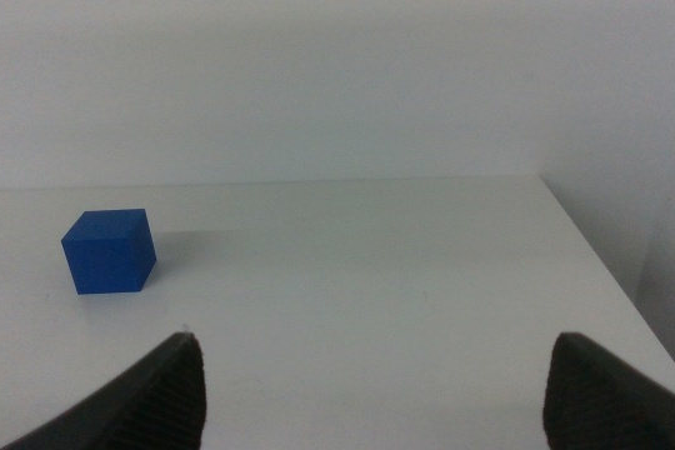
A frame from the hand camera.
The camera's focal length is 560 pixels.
In image terms, is the blue cube at (108, 243) left of the end effector?
A. Yes
B. No
A
how far do I still have to push forward to be even with the blue cube at (108, 243)
A. 11.8 in
B. 53.9 in
C. 32.5 in
D. 19.6 in
A
